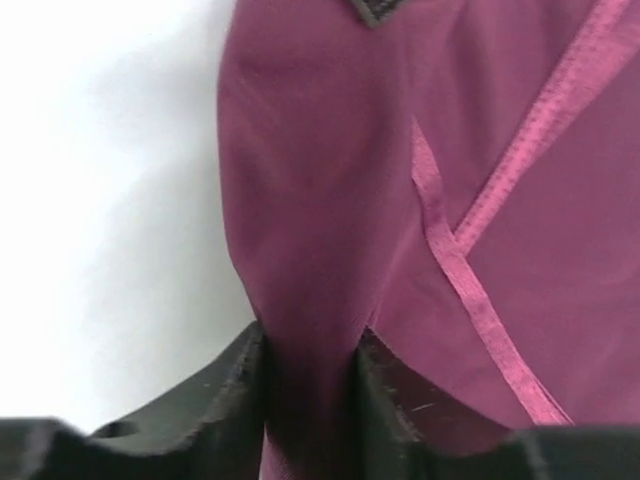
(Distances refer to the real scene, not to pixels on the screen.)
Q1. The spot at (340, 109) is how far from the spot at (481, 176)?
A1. 2.5 inches.

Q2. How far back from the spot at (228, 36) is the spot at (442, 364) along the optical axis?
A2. 1.7 inches.

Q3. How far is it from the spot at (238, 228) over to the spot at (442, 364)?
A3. 3.4 inches.

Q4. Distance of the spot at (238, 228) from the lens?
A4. 5.3 inches.

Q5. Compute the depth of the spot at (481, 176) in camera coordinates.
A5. 6.9 inches.

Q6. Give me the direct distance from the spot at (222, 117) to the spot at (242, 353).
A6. 2.4 inches.

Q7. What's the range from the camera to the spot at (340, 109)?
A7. 5.3 inches.

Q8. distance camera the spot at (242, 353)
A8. 4.5 inches.

